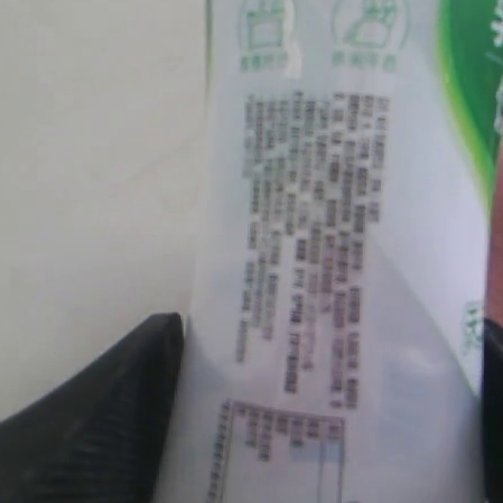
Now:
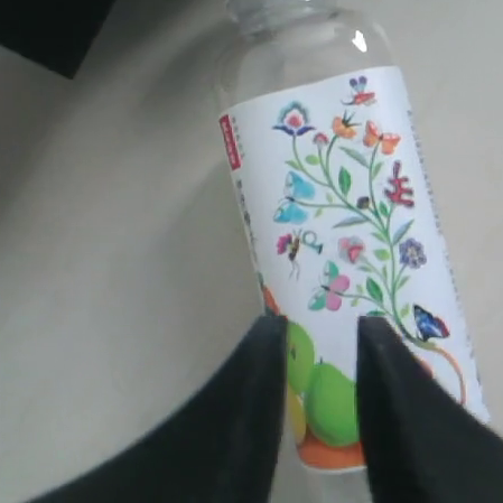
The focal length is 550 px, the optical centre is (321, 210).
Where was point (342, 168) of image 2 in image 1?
out of view
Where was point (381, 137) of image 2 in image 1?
out of view
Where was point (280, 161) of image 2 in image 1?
out of view
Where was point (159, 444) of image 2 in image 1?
on the gripper
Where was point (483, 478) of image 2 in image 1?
on the gripper
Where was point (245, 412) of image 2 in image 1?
on the gripper
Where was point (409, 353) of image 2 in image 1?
on the gripper
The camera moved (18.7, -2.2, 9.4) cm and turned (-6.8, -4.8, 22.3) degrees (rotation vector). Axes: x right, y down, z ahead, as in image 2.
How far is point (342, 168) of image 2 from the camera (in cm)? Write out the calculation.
In image 1: out of view, so can't triangulate
Depth by eye ≈ 15.9 cm
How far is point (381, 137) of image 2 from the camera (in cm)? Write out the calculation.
In image 1: out of view, so can't triangulate
Depth by eye ≈ 16.0 cm
